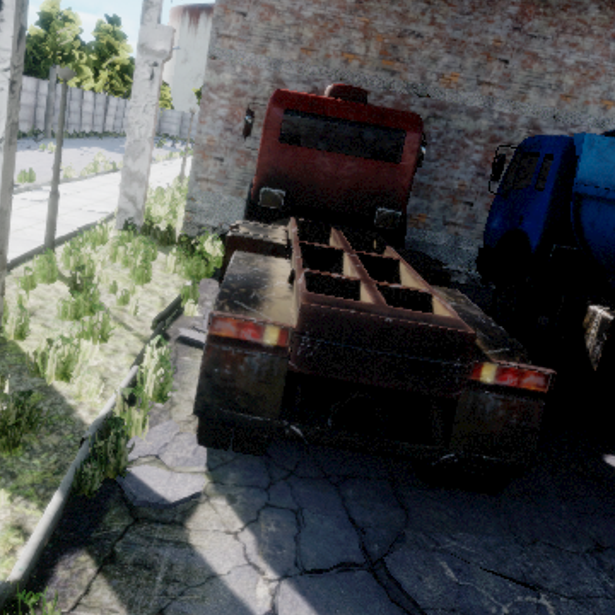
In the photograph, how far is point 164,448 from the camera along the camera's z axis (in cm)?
496

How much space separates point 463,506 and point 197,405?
2.56 m

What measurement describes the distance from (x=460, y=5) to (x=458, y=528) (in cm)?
1197

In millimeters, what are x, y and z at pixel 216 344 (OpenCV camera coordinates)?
(-743, 273, 4392)

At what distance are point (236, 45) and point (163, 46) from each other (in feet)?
5.92

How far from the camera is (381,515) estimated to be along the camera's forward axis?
4.84 metres

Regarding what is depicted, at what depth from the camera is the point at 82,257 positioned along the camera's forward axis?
9166 millimetres

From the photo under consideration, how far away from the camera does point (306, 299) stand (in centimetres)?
441

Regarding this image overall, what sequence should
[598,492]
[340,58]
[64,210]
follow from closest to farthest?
[598,492], [340,58], [64,210]

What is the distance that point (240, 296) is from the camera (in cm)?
488

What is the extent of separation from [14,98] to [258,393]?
434cm

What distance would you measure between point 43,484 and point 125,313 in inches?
153

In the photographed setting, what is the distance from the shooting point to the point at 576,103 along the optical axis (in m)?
13.3

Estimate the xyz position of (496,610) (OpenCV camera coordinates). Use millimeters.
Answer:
(1252, 2009, 4070)

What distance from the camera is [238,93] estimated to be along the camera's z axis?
12811 millimetres

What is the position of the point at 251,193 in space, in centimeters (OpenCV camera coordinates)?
(-105, -213, 987)

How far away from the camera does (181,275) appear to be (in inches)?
376

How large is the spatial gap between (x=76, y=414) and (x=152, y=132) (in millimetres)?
8916

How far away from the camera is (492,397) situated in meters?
4.65

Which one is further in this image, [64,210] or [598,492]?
[64,210]

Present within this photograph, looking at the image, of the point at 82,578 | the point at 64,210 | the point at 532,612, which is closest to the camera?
the point at 82,578

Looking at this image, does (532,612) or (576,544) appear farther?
(576,544)

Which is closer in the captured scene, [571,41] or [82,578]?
[82,578]
